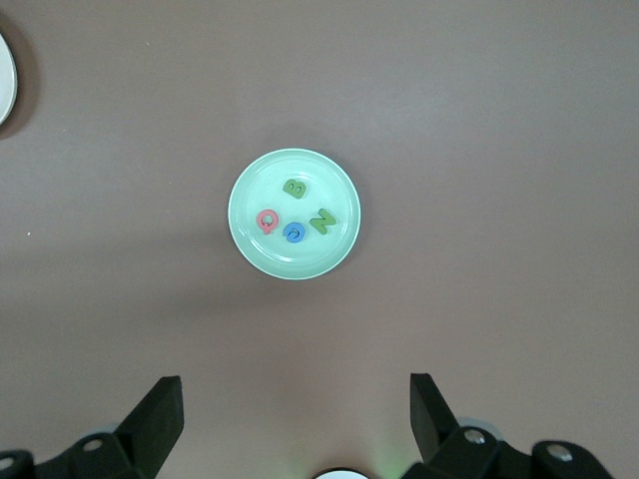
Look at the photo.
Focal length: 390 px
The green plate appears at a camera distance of 0.597 metres.
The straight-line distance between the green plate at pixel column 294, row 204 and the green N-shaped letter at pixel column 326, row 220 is 0.056 metres.
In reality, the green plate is 0.197 metres wide.
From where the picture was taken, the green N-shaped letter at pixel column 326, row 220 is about 0.598 metres away.
